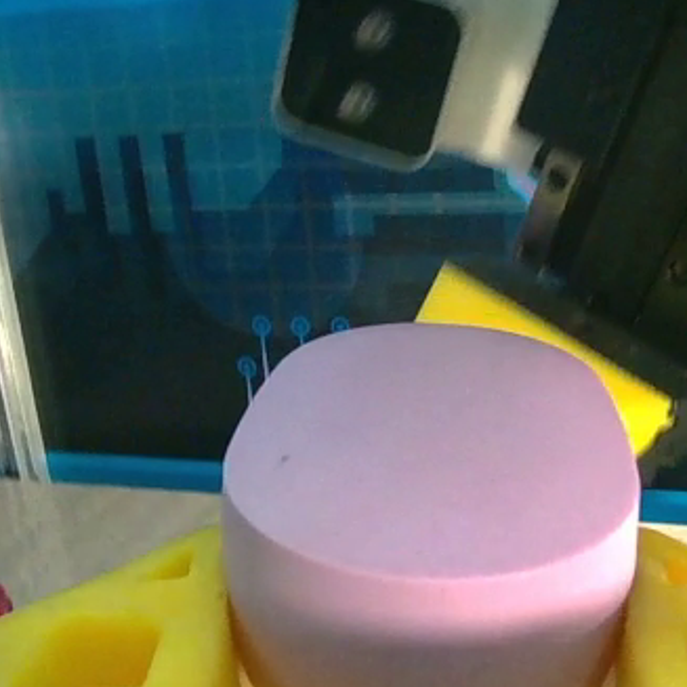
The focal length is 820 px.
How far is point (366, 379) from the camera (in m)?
0.086
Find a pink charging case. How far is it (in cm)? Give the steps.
Position in the image: (431, 484)
Edge pixels: (225, 553), (635, 553)
Size in the image = 635 − 225 = 410 px
Actual size ≈ 3.5 cm
Depth = focal length × actual size / size in the image = 820 × 3.5 / 410 = 7.0 cm
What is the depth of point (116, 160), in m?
0.714
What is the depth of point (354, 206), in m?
0.674
